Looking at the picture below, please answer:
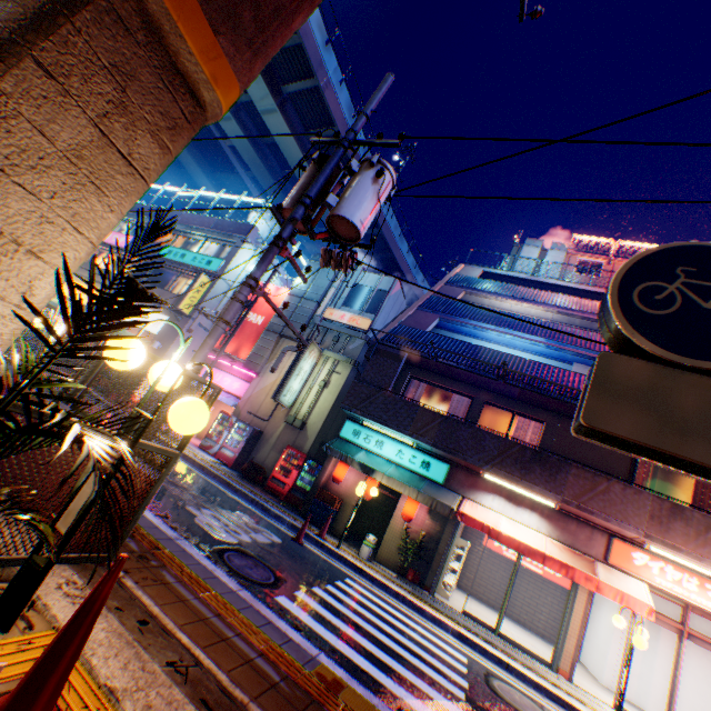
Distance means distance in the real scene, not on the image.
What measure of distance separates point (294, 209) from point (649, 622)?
659 inches

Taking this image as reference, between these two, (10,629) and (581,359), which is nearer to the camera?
(10,629)

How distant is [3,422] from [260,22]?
457 centimetres

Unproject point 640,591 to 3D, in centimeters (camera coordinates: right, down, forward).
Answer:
(763, 632, 952)

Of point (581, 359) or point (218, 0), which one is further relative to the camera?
point (581, 359)

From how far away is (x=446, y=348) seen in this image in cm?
1424

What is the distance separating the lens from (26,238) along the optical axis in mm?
2842

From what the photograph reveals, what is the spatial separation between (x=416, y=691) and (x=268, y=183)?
126 ft

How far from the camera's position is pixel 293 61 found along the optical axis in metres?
24.7

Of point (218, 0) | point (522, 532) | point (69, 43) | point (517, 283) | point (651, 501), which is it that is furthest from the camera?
point (517, 283)

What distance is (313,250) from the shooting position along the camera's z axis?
42.4 meters

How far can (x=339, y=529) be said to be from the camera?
13461 mm

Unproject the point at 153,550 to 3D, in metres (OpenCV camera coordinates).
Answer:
(-2.74, 2.65, 4.83)

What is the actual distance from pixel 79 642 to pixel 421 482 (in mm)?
11595

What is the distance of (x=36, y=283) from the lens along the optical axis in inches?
117

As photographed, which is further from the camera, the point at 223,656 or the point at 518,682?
the point at 518,682

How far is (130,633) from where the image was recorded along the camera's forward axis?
276cm

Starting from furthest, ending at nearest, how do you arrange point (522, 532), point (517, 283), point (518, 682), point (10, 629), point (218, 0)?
point (517, 283) → point (522, 532) → point (518, 682) → point (218, 0) → point (10, 629)

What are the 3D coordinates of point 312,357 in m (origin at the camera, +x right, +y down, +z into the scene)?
(-2.14, 0.08, 17.80)

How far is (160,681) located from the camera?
8.10 feet

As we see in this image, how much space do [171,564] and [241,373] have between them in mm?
16293

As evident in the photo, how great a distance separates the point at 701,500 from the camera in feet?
35.3

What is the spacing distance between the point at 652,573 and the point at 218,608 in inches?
463
